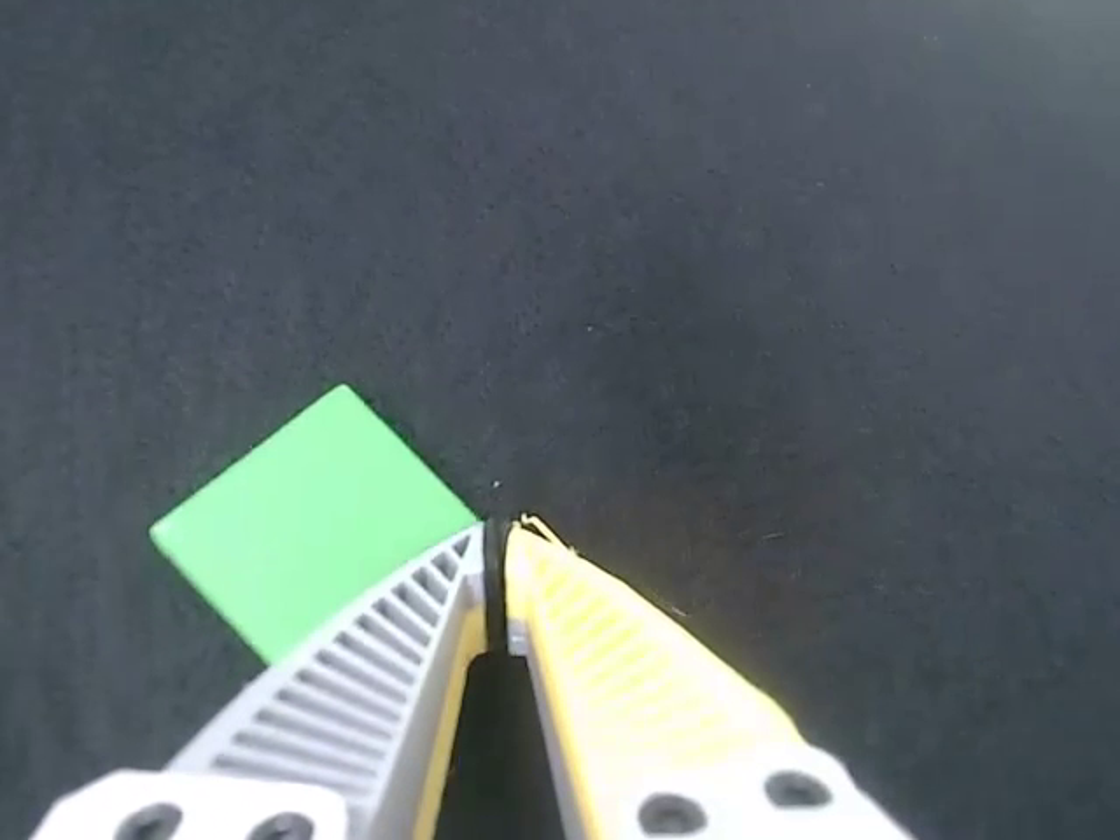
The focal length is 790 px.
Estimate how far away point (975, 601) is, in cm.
15.8
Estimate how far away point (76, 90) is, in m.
0.142
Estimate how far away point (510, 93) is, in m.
0.168
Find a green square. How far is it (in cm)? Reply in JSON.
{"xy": [333, 503], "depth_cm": 13.1}
